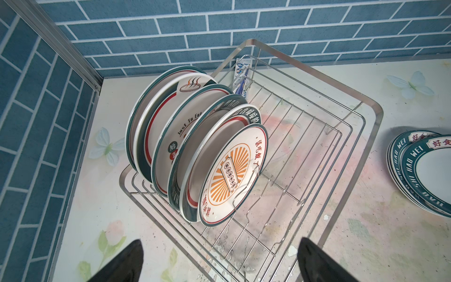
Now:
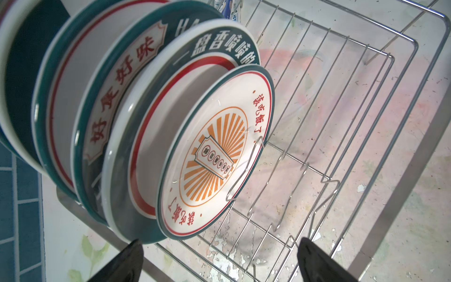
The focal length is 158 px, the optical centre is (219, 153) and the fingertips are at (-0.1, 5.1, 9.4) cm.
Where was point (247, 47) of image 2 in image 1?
[255, 115]
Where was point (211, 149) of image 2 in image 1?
[229, 166]
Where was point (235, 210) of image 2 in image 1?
[235, 220]
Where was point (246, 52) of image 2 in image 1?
[255, 117]
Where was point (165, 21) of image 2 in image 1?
[224, 101]
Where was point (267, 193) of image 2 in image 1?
[259, 212]
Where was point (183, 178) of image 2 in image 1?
[213, 176]
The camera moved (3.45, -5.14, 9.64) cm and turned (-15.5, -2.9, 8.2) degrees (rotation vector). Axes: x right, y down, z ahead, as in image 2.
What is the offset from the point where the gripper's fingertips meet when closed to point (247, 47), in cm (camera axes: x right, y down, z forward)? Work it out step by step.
Match in image 1: (255, 115)
Lens distortion: small, but non-square pixels can throw off triangulation
Depth by eye ≈ 13.6 cm
Right of the camera ≈ 2.5 cm
Down from the camera ≈ -8.5 cm
Offset = (right, down, depth) - fingertips = (2.5, -8.5, 13.6) - (-0.1, 5.1, 9.4) = (2.6, -13.6, 4.2) cm
Between the fingers? no
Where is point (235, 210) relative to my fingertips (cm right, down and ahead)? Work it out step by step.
Match in image 1: (235, 220)
Lens distortion: small
Without the rotation = (235, 220) rotated by (15.5, 2.9, -8.2) degrees = (248, 171)
Shift in y = 171 - 210 = -39 px
Pixels from centre = 171 - 153 = 18 px
Depth = (focal length · move down - pixels from centre · move ahead) / shift = (158 · (-5.14) - 18 · 9.64) / (-39) = (-812.12 - 173.52) / (-39) = -985.64 / (-39) = 25.3 cm
Right of the camera ≈ 2.6 cm
Down from the camera ≈ 8.4 cm
Offset = (right, down, depth) - fingertips = (2.6, 8.4, 25.3) - (-0.1, 5.1, 9.4) = (2.7, 3.3, 15.9) cm
Between the fingers? no
